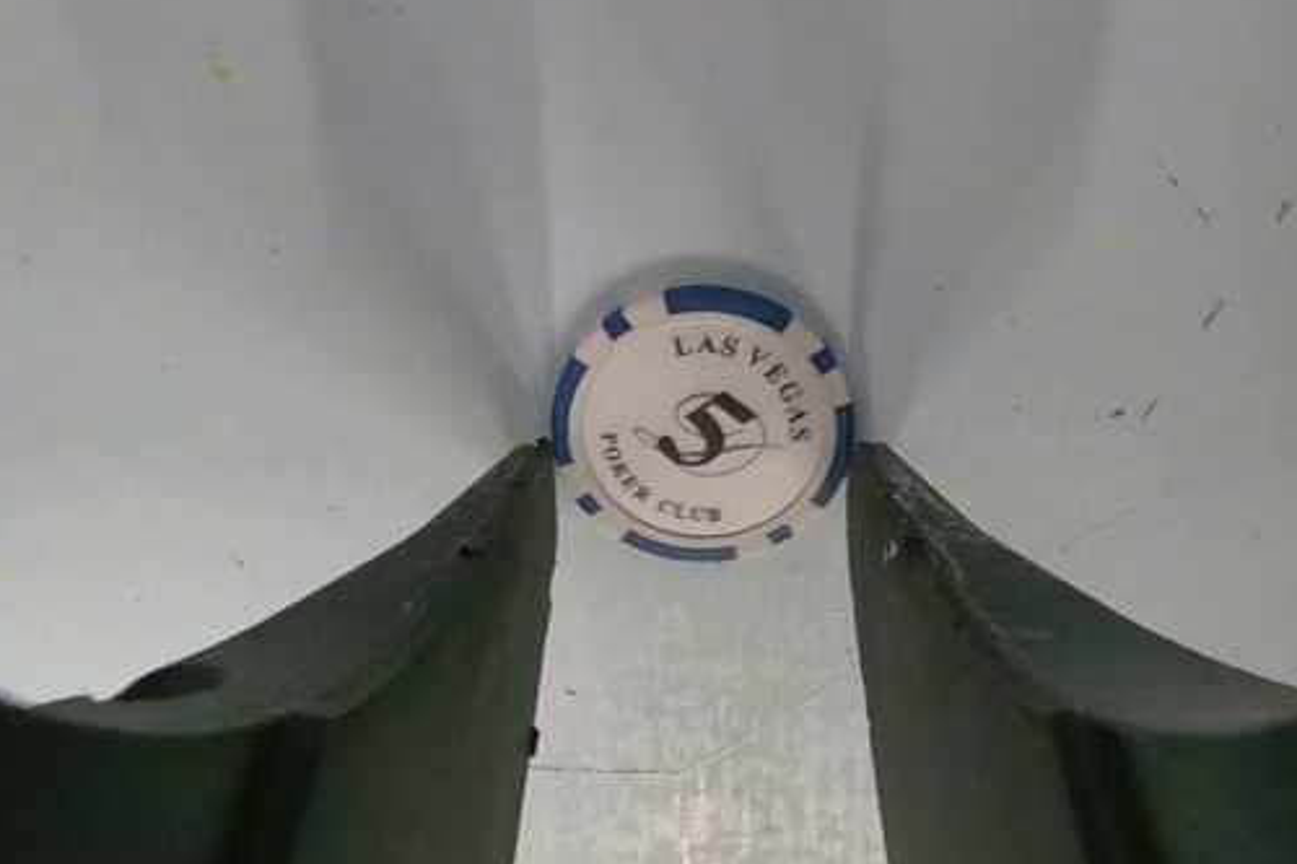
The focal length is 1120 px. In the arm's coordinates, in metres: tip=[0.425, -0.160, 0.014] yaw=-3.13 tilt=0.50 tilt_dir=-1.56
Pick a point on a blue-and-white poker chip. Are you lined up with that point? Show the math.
Blue-and-white poker chip: at (704, 403)
Where the gripper would land: (696, 476)
Offset right in the image ≈ 0.001 m
Offset up in the image ≈ 0.011 m
Image right, in the arm's axes = (cos(yaw), sin(yaw)) = (cos(-3.13), sin(-3.13)) = (-1.000, -0.012)
Image up, in the arm's axes = (-sin(yaw), cos(yaw)) = (0.012, -1.000)
Move = offset right * image right + offset up * image up = 0.001 * (-1.000, -0.012) + 0.011 * (0.012, -1.000) = (-0.001, -0.011) m
Goal = tip + move = (0.425, -0.160) + (-0.001, -0.011) = (0.424, -0.171) m
Length of the move = sqrt((-0.001)^2 + (-0.011)^2) = 0.011 m
Lined up (within 0.02 m)? 0.011 < 0.02, so yes
